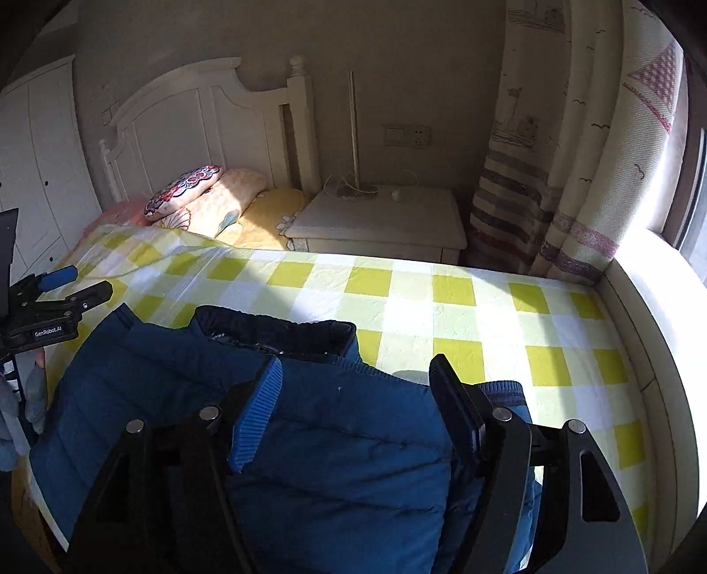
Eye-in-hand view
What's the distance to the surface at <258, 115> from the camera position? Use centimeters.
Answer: 85.7cm
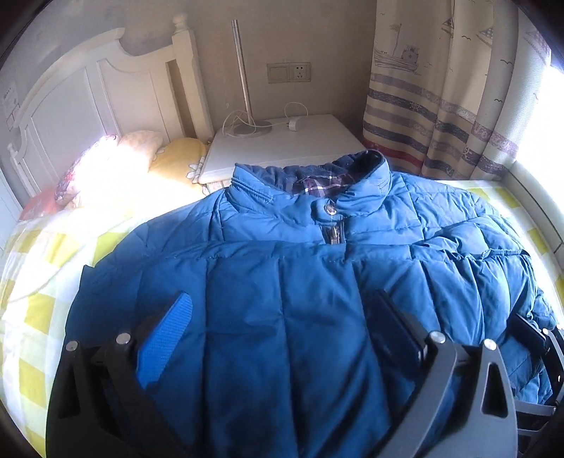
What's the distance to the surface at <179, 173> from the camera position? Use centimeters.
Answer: 63.2cm
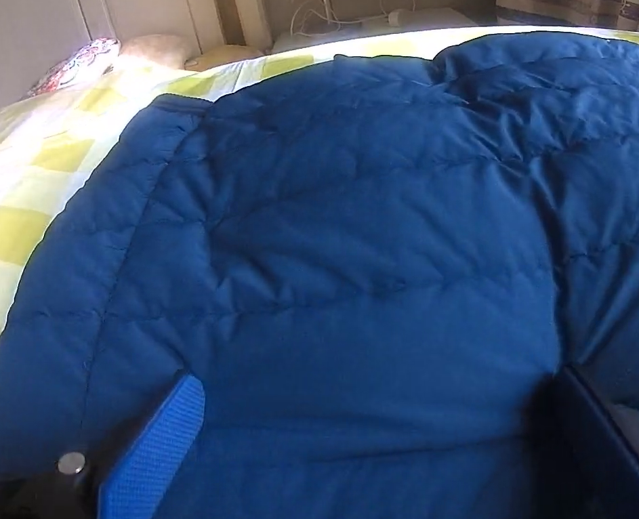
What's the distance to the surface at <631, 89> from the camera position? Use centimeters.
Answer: 14.9cm
